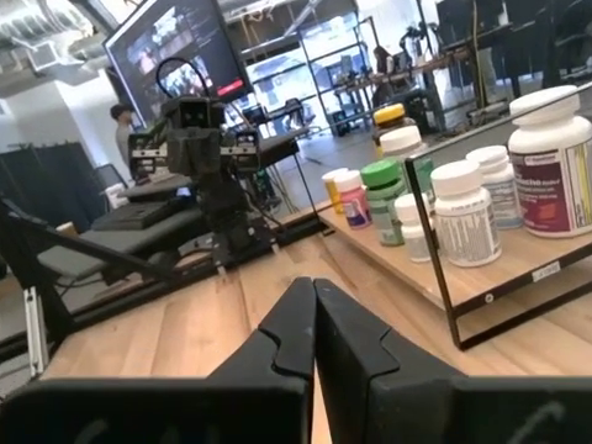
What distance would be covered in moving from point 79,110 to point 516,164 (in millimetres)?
5205

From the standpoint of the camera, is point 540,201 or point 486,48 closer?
point 540,201

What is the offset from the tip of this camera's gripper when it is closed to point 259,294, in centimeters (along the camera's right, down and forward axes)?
(-6.1, 8.9, 49.0)

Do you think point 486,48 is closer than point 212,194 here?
No

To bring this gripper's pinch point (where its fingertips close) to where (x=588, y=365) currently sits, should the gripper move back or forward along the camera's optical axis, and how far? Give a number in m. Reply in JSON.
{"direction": "forward", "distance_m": 0.193}

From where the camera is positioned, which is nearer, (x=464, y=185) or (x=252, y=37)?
(x=464, y=185)

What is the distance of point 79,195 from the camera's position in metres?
4.52

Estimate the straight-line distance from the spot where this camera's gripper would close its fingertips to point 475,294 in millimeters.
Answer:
286

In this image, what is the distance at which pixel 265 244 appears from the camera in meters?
0.73

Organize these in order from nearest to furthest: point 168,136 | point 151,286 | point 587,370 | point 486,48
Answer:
point 587,370, point 168,136, point 151,286, point 486,48

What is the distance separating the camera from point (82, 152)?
183.36 inches

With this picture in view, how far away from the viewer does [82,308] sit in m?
0.75

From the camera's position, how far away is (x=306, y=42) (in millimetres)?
4879

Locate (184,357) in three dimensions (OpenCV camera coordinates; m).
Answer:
(-0.143, 0.172, 0.501)

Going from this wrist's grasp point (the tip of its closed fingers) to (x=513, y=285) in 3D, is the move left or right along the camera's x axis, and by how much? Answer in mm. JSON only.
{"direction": "right", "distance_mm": 183}

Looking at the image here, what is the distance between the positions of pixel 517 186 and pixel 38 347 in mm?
710

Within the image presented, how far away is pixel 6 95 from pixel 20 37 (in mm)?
734

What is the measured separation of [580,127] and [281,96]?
484.7 centimetres

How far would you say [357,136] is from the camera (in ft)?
16.38

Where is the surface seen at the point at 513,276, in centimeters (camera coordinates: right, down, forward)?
(18.8, 4.8, 35.3)

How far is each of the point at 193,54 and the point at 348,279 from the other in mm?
886

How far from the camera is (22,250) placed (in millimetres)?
655

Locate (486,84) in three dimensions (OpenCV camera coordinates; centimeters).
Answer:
(191.9, -139.0, 411.7)

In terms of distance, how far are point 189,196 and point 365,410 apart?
1.06m

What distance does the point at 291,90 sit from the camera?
16.274 ft

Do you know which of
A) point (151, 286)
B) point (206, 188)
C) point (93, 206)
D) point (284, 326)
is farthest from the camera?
point (93, 206)

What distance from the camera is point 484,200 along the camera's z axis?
0.38 meters
